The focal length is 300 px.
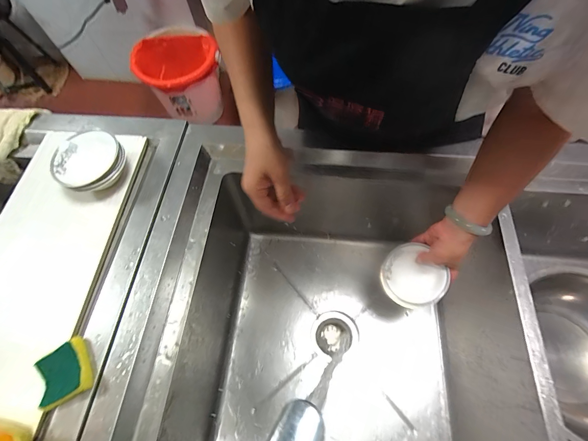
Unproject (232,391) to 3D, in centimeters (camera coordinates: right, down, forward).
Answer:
(-13.4, 37.1, 64.4)

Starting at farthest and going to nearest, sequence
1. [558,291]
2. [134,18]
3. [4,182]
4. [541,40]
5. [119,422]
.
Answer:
1. [134,18]
2. [4,182]
3. [558,291]
4. [119,422]
5. [541,40]

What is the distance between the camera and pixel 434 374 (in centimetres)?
64.9

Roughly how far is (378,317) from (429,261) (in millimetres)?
236

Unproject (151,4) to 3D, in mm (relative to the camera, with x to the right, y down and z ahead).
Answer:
(-667, -1011, 1388)

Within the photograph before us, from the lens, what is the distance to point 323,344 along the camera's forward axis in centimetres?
69.3

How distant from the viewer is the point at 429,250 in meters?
0.533

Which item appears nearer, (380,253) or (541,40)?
(541,40)

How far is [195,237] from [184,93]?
3.783 ft

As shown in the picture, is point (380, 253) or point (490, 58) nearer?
point (490, 58)

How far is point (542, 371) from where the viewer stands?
1.319ft

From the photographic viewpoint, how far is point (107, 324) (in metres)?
0.430

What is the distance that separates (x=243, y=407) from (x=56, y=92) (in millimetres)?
2160

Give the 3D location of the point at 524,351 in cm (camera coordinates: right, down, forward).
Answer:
(32.9, 18.7, 42.2)

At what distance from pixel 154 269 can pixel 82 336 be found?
0.410ft

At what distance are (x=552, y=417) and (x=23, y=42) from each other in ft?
8.324

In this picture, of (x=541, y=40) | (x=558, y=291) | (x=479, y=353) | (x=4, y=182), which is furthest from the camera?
(x=4, y=182)

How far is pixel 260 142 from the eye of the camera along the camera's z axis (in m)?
0.395

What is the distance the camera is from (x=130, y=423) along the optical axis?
1.289 feet

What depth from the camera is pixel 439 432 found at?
596 millimetres

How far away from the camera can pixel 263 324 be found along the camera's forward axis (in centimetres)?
71.5

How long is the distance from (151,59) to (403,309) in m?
1.515

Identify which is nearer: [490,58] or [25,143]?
[490,58]
